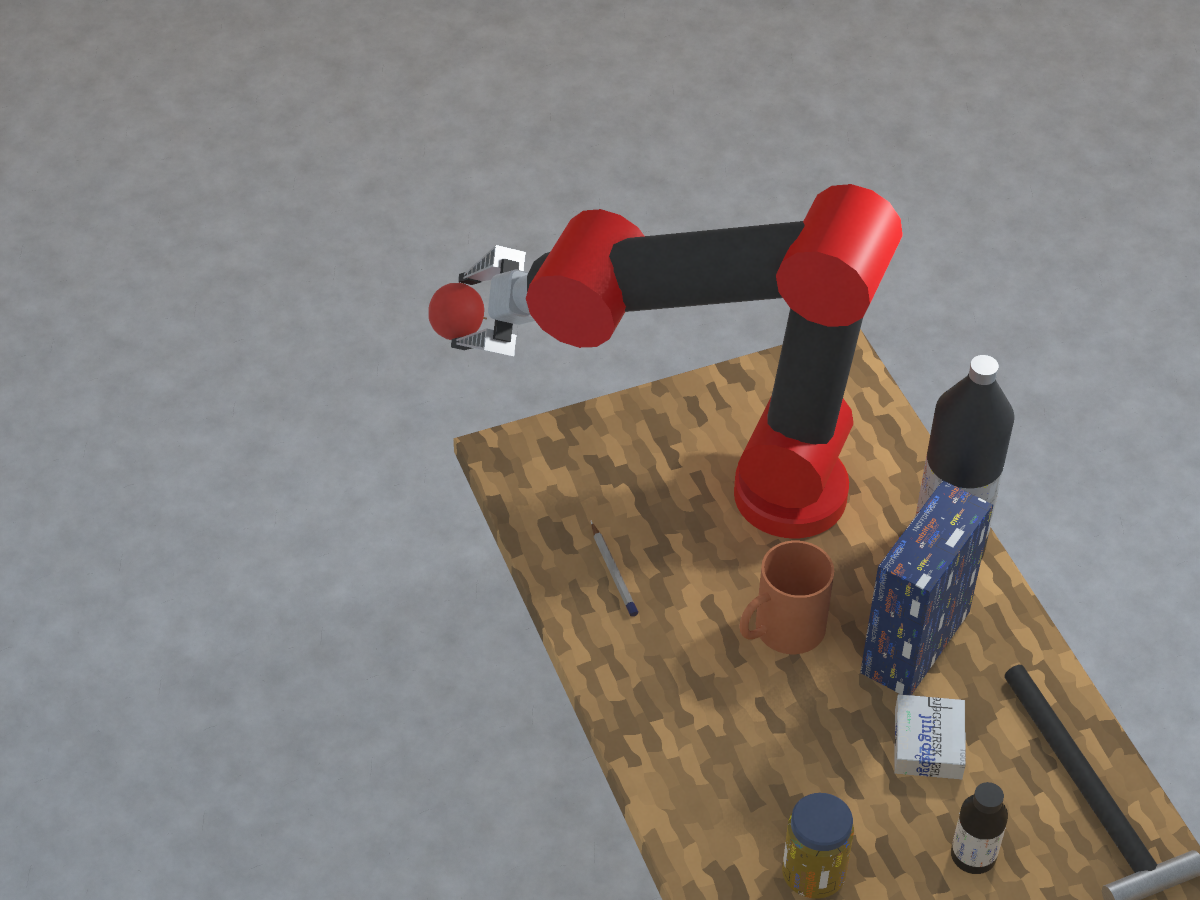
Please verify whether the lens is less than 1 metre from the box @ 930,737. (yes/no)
no
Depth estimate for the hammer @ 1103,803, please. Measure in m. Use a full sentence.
The depth of the hammer @ 1103,803 is 2.37 metres.
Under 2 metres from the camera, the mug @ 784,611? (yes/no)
no
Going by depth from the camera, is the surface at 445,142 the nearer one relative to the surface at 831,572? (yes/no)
no
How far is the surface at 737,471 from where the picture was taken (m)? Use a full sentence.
Relative to the camera, the surface at 737,471 sits at a depth of 2.66 metres.
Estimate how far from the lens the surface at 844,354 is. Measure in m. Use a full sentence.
The depth of the surface at 844,354 is 2.44 metres.
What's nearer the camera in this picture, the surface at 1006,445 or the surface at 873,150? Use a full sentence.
In the depth comparison of the surface at 1006,445 and the surface at 873,150, the closer one is the surface at 1006,445.
